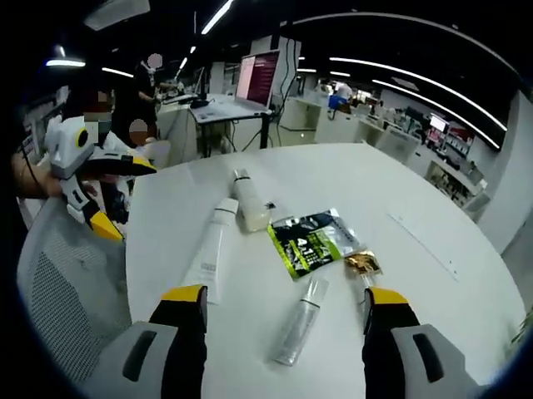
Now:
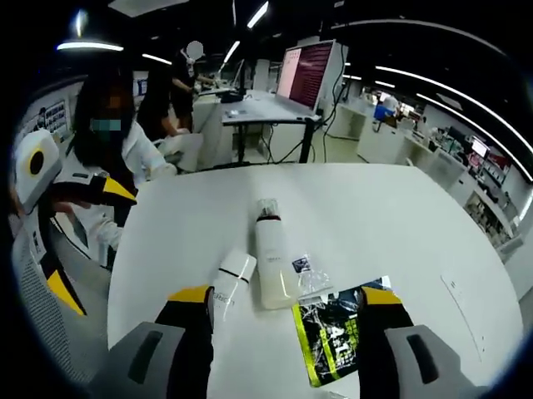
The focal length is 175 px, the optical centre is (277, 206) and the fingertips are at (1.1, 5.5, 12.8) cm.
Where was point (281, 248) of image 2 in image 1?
[255, 192]
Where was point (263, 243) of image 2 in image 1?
[242, 191]
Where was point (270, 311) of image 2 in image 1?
[252, 232]
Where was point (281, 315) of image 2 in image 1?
[260, 234]
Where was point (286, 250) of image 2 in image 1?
[257, 193]
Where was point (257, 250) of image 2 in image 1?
[238, 197]
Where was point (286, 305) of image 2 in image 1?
[264, 227]
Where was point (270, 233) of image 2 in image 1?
[246, 185]
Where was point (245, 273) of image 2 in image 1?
[233, 208]
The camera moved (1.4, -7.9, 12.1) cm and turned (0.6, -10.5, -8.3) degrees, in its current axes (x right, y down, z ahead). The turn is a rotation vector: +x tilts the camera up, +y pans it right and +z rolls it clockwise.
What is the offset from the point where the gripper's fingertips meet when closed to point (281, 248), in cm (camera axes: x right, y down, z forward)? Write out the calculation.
Same point in image 1: (255, 192)
Lens distortion: small
Corrected for the turn = (255, 192) rotated by (-0.6, 10.5, 8.3) degrees = (289, 193)
Shift in y = 193 - 248 = -55 px
Pixels from centre = 193 - 206 = -13 px
Depth = (focal length * move down - pixels from centre * move ahead) / shift = (175 * (-7.9) - (-13) * 12.1) / (-55) = (-1382.5 - (-157.3)) / (-55) = -1225.2 / (-55) = 22.3 cm
Right of the camera = (x - centre x) * depth / focal length = (281 - 277) * 22.3 / 175 = 0.5 cm
Down from the camera = (y - centre y) * depth / focal length = (248 - 206) * 22.3 / 175 = 5.4 cm
From the fingertips = (right, down, depth) - fingertips = (0.5, 5.4, 22.3) - (1.1, 5.5, 12.8) = (-0.6, -0.1, 9.5) cm
Would the fingertips close on that exact spot? no
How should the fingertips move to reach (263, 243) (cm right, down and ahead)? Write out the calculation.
Same point in image 1: (242, 191)
Lens distortion: small
Corrected for the turn = (242, 191) rotated by (-0.6, 10.5, 8.3) degrees = (277, 191)
Shift in y = 191 - 243 = -52 px
Pixels from centre = 191 - 206 = -15 px
Depth = (focal length * move down - pixels from centre * move ahead) / shift = (175 * (-7.9) - (-15) * 12.1) / (-52) = (-1382.5 - (-181.5)) / (-52) = -1201 / (-52) = 23.1 cm
Right of the camera = (x - centre x) * depth / focal length = (263 - 277) * 23.1 / 175 = -1.8 cm
Down from the camera = (y - centre y) * depth / focal length = (243 - 206) * 23.1 / 175 = 4.9 cm
From the fingertips = (right, down, depth) - fingertips = (-1.8, 4.9, 23.1) - (1.1, 5.5, 12.8) = (-2.9, -0.6, 10.3) cm
Would the fingertips close on that exact spot? no
